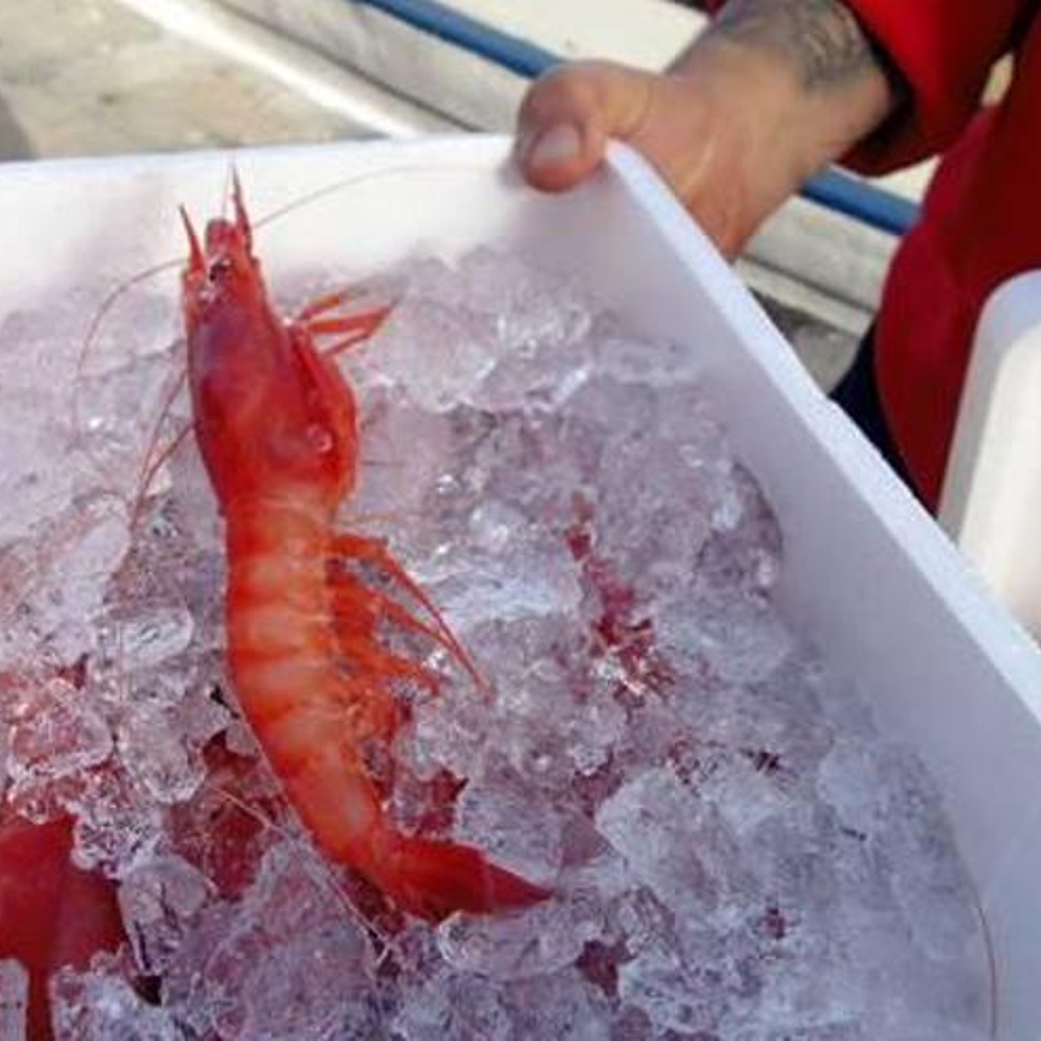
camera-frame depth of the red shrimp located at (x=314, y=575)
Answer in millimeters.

632 mm.

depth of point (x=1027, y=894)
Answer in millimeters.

555 mm.

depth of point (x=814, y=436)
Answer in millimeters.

624 mm.

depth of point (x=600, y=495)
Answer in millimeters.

657 mm.

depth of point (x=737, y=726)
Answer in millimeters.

602 mm.

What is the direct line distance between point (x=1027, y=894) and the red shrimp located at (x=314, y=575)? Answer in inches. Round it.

7 in.

